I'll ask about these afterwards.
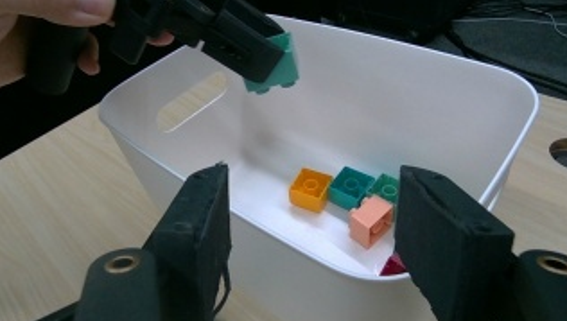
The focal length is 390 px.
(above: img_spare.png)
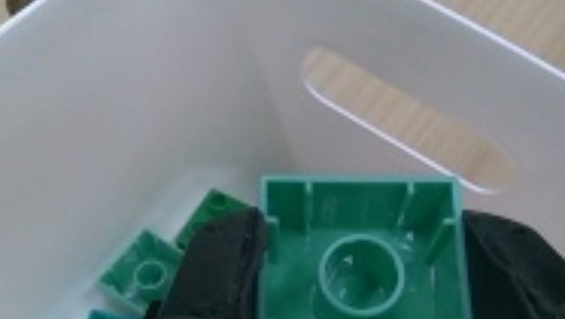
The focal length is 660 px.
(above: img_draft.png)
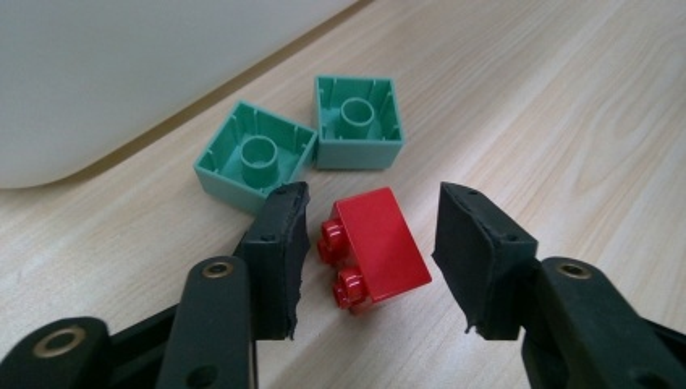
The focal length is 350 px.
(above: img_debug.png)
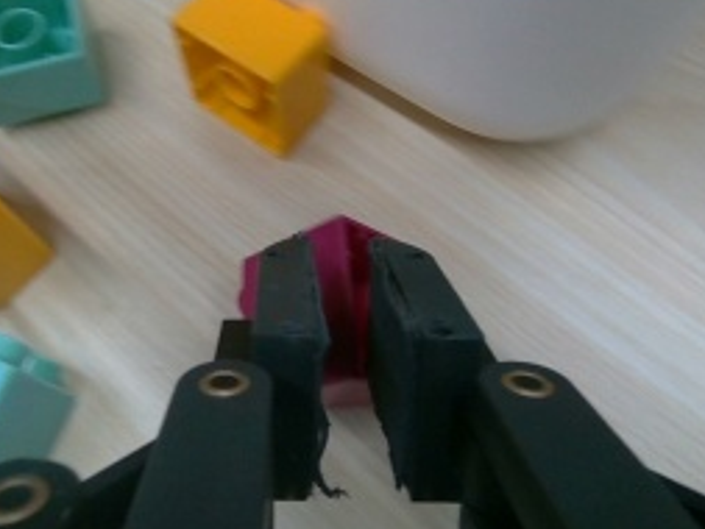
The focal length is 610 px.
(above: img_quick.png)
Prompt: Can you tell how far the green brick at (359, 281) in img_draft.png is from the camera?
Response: The camera is 9.4 centimetres from the green brick at (359, 281) in img_draft.png.

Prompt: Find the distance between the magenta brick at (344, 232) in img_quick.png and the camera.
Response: 11.3 centimetres or so.

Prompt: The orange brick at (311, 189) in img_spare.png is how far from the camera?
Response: 36.1 centimetres, roughly.

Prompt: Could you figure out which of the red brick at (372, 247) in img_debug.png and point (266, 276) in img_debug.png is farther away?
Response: The more distant is the red brick at (372, 247) in img_debug.png.

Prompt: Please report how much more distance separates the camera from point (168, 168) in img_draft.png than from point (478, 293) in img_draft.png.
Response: I'd say 20.6 centimetres.

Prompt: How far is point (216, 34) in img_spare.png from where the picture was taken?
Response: Roughly 19.8 centimetres.

